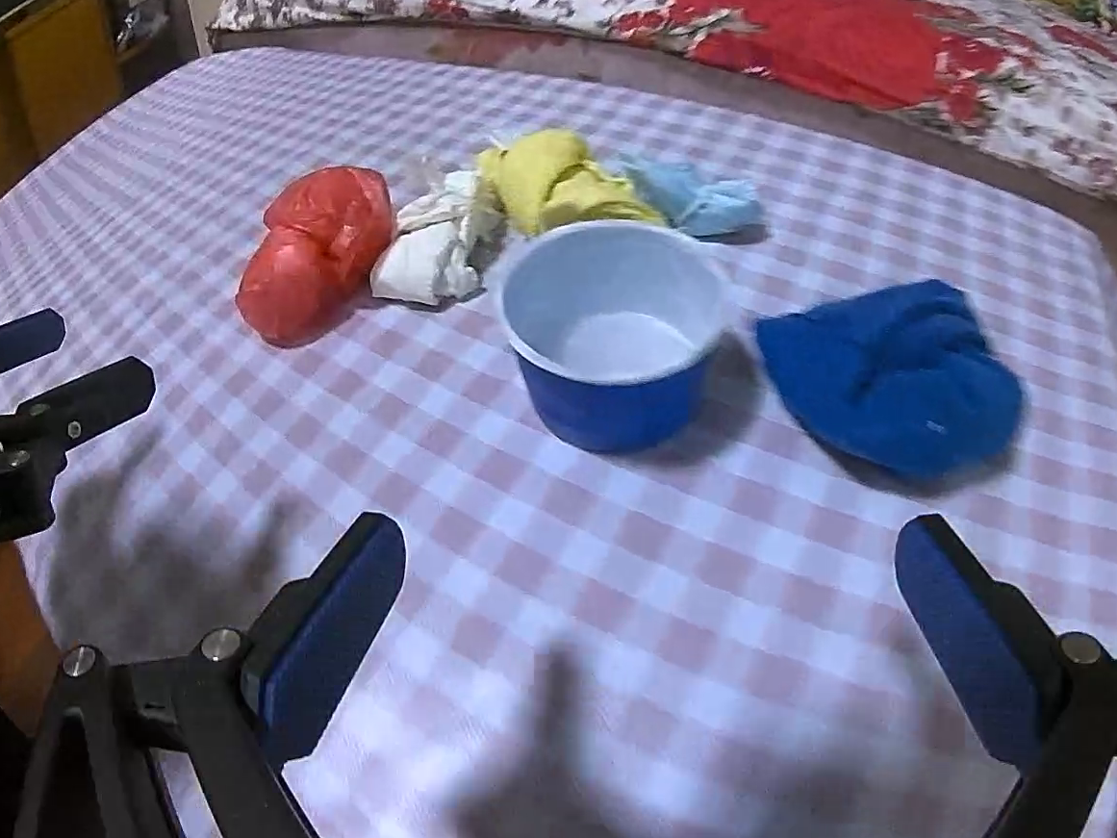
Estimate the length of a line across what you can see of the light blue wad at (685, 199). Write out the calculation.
Physical span ≈ 7.1 cm
Edges: (634, 185), (765, 221)
Apparent span = √((765 − 634)² + (221 − 185)²) = 136 px
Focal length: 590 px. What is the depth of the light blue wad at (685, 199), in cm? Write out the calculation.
Depth = focal length × physical span / apparent span = 590 × 7.1 / 136 = 30.8 cm
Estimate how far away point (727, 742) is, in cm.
14.1
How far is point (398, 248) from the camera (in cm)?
26.8
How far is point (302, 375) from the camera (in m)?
0.242
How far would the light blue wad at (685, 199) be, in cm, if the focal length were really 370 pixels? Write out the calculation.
Depth = focal length × physical span / apparent span = 370 × 7.1 / 136 = 19.3 cm
